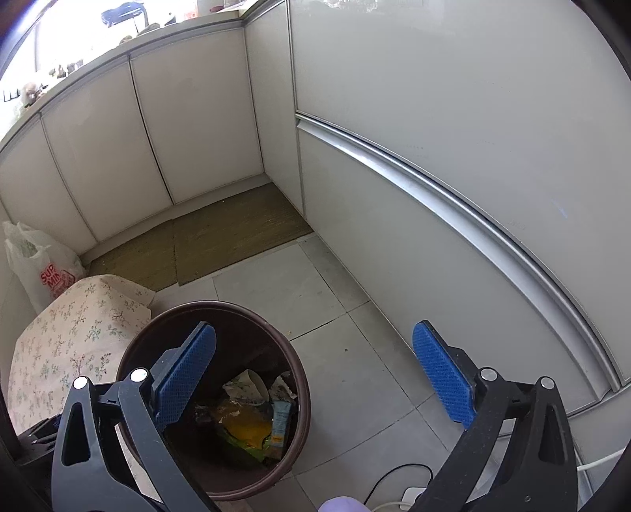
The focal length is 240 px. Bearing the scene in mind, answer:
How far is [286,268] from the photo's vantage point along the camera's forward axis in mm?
711

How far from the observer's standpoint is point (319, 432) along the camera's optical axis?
0.405 metres

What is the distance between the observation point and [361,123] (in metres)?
0.317

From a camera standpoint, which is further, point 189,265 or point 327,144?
point 189,265

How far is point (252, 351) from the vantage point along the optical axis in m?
0.366

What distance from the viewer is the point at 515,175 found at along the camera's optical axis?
0.497ft

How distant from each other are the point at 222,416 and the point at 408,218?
0.512 m

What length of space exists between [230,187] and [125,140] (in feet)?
1.615

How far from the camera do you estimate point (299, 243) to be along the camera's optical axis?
2.555ft

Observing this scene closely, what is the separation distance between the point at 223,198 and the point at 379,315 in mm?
783

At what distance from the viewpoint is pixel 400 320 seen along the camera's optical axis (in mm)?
431

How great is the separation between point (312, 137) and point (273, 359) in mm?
435

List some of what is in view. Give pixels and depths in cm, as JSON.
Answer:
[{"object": "floor tiles", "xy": [355, 394], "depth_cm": 45.9}]

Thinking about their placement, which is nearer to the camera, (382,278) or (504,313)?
(504,313)

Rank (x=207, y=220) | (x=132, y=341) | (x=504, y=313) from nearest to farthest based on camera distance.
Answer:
(x=504, y=313) < (x=132, y=341) < (x=207, y=220)

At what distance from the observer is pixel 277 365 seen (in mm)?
374

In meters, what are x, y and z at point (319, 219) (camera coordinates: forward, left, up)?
(0.622, -0.011, 0.098)

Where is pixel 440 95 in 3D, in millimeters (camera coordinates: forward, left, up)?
(183, -128, 165)
